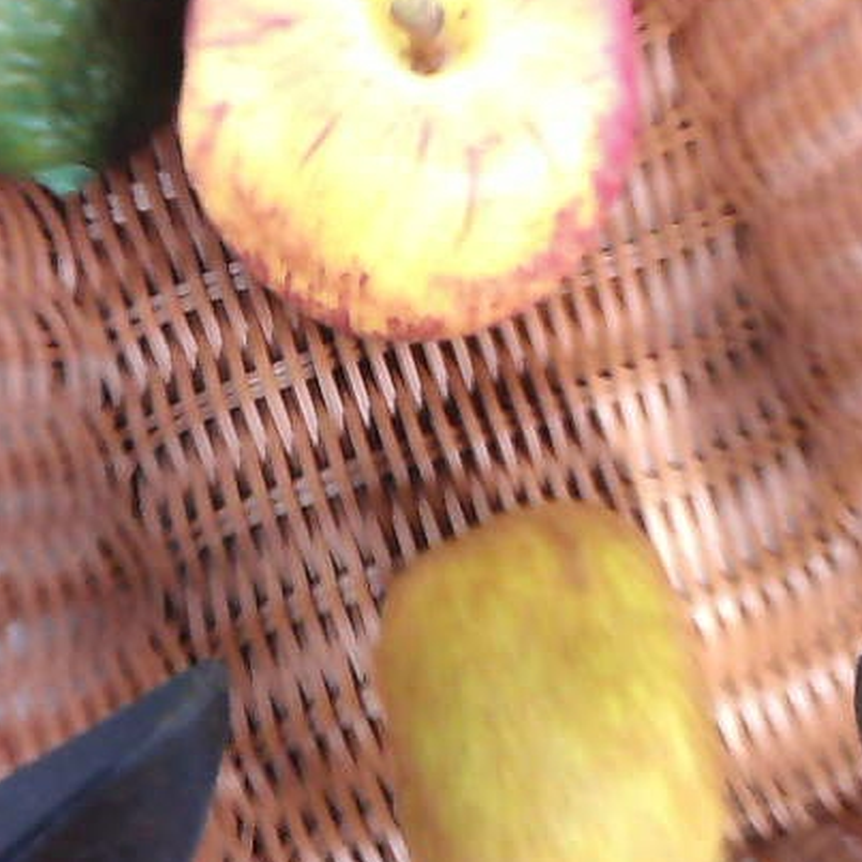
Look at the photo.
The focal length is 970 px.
Input: distance left right from fingers to the green fruit at column 7, row 43 in cm? No need to be exact. Return JSON. Count left as positive.
Output: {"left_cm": 8}
Input: How far should the end effector advance along its axis to be level with the yellowish fruit at column 550, row 728 in cm? No need to be exact. Return JSON.
Output: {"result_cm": 1}
Input: From the jaws, how far left or right is the red-yellow apple at column 407, row 114 in cm? No need to be exact. Return JSON. Use signs: + is left.
Output: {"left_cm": 2}
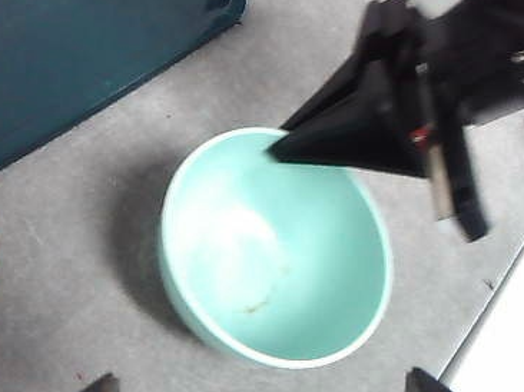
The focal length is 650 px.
Input: distance left right from fingers to the flat dark tray at column 13, row 6 in cm? No need to be exact. Return JSON. Use signs: + is left.
Output: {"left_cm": 14}
Input: How far should the end effector advance along its axis to be level with the flat dark tray at column 13, row 6 in cm? No need to be exact. Return JSON.
Output: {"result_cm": 28}
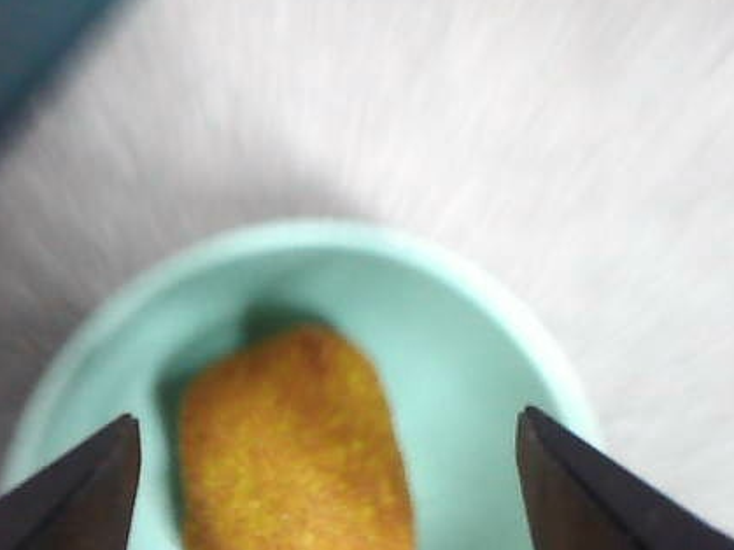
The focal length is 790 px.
Input: How far should the end effector advance along its axis to be level with the small orange-brown oval fruit at column 296, row 487 in cm? No need to be exact. Return JSON.
Output: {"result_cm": 3}
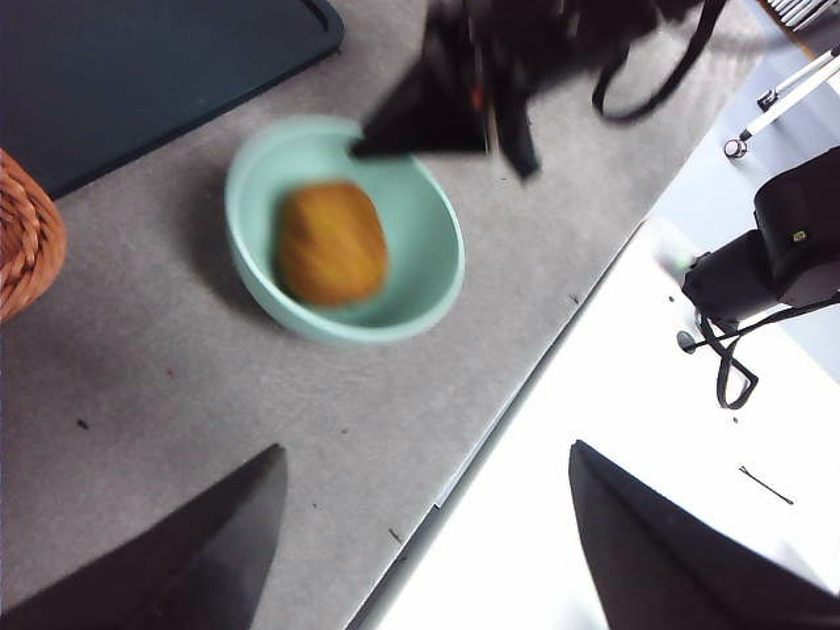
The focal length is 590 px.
Input: How far should the end effector advance along its axis to be level with the bowl at column 427, row 281 in cm? No need to be exact. Return JSON.
Output: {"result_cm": 22}
